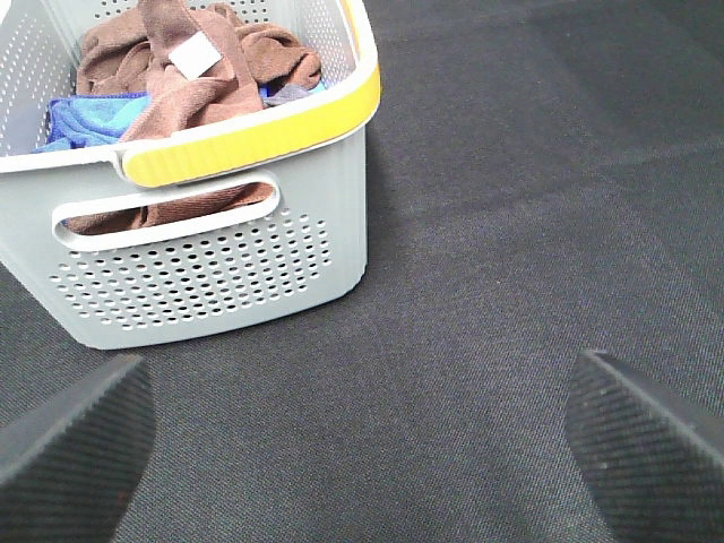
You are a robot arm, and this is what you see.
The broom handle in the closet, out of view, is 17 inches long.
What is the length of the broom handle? 17 inches
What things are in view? A basket, brown and blue cloths, a black fabric surface and two gripper fingers.
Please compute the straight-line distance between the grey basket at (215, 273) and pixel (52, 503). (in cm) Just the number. 28.2
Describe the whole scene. A plastic basket with a perforated pattern and a yellow strip on its rim sits on a black fabric surface, holding brown and blue cloths. Two dark, blurry gripper fingers show at the lower corners. The rest of the surface is clear, with a few faint creases.
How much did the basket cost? Can't tell from the photo.
